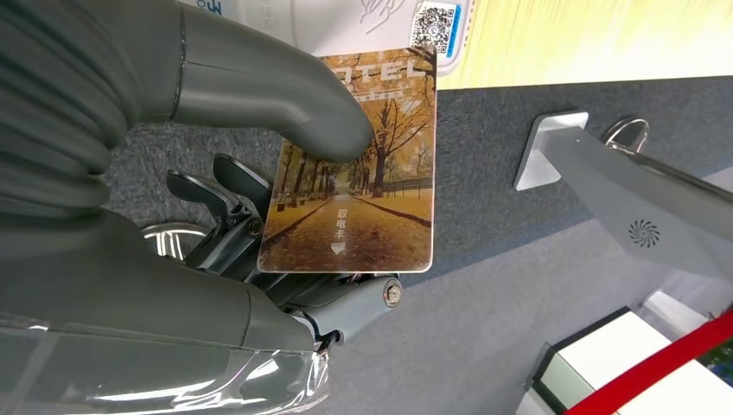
Determine the distance from the spot at pixel [439, 200] to the spot at pixel [442, 173]. Report lengths in m.
Answer:
0.13 meters
What's the range from the camera to the spot at pixel [442, 173] (m)?
Answer:
1.45 meters
How far into the scene is the spot at pixel [439, 200], counting from the camera (m)?
Answer:
1.53 meters
